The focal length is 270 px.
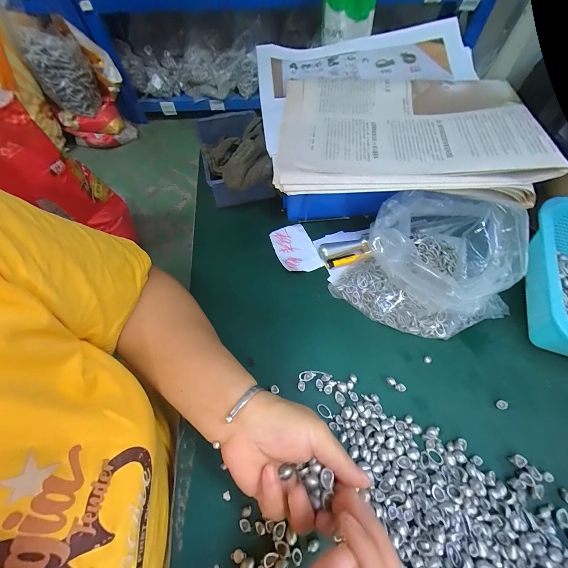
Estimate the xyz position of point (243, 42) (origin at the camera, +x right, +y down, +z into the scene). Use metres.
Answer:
(-0.238, -1.450, 1.650)

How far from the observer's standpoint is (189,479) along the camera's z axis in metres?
0.251

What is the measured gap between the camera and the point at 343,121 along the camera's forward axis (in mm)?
331

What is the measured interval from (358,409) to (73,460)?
0.752 ft

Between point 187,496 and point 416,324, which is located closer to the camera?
point 187,496

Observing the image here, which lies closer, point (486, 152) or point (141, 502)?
point (141, 502)

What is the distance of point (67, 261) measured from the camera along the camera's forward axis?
0.632ft

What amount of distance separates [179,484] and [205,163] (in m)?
0.382

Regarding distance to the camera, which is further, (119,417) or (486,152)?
(486,152)

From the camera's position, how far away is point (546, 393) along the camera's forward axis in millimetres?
284

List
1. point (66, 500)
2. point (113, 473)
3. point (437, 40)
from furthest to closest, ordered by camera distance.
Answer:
point (437, 40) > point (113, 473) > point (66, 500)

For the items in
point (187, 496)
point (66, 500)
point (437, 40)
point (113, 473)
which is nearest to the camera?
point (66, 500)

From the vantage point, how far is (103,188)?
4.021 ft

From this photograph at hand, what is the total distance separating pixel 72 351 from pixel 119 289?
6.4 cm

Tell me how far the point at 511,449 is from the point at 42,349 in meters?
0.395

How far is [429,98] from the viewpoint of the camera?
1.106ft

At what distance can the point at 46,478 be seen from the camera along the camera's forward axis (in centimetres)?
14.7

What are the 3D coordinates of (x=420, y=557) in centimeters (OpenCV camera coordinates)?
(11.3, 22.5, 22.0)

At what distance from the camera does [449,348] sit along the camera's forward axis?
305mm

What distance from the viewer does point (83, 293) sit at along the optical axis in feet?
0.658

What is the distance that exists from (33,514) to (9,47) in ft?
8.409

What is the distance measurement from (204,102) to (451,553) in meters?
2.859

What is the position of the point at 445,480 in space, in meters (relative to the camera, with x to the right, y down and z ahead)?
(0.147, 0.179, 0.243)
